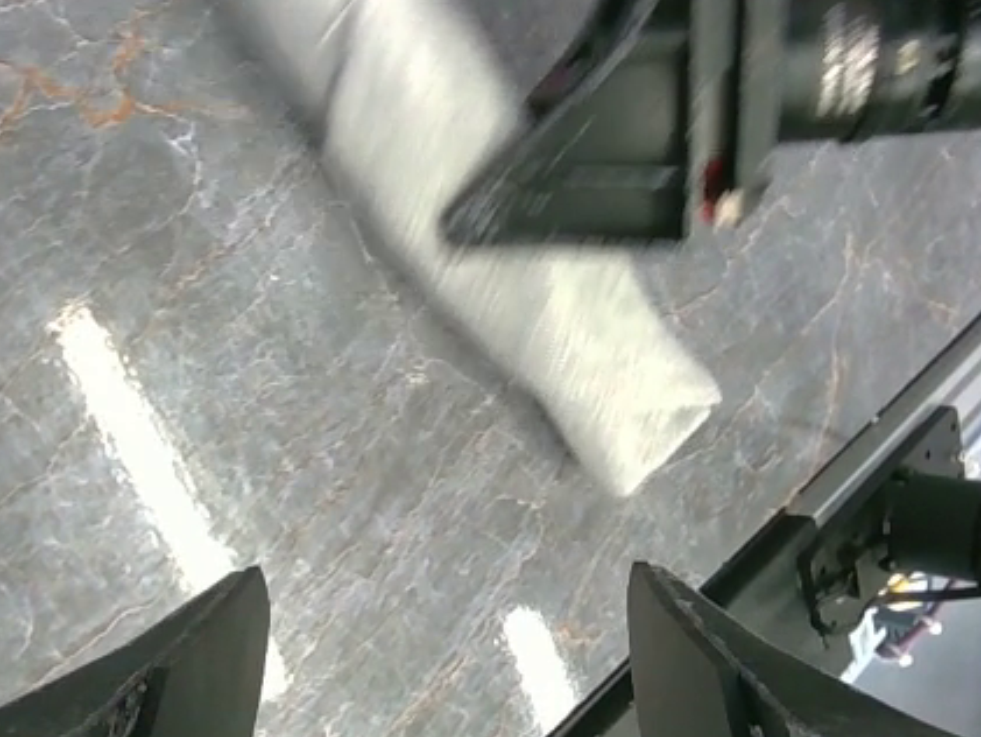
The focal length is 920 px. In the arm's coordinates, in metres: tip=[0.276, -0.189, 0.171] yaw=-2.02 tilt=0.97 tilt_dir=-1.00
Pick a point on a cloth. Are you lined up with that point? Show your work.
Cloth: pixel (404, 96)
Going straight down, the gripper lands at: (122, 492)
Offset right in the image ~ 0.074 m
Offset up in the image ~ 0.119 m
Image right, in the arm's axes = (cos(yaw), sin(yaw)) = (cos(-2.02), sin(-2.02)) = (-0.434, -0.901)
Image up, in the arm's axes = (-sin(yaw), cos(yaw)) = (0.901, -0.434)
Move = offset right * image right + offset up * image up = 0.074 * (-0.434, -0.901) + 0.119 * (0.901, -0.434) = (0.075, -0.118) m
New position = tip + move = (0.276, -0.189) + (0.075, -0.118) = (0.351, -0.307) m
Length of the move = sqrt(0.075**2 + (-0.118)**2) = 0.140 m
Lined up (within 0.02 m)? 0.140 >= 0.02, so no
